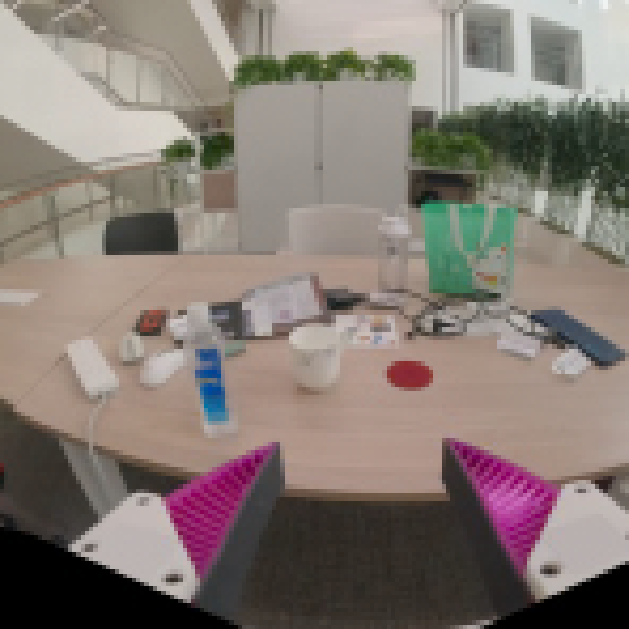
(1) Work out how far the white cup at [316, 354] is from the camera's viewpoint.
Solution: ~608 mm
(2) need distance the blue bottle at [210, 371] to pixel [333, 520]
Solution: ~1177 mm
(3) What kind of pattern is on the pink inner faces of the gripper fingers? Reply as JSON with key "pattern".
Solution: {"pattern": "ridged stripes"}
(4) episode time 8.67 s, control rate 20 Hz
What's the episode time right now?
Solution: 8.67 s
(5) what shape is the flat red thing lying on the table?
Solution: It's round, like a flat disc.
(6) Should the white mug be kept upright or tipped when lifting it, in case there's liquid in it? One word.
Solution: Upright
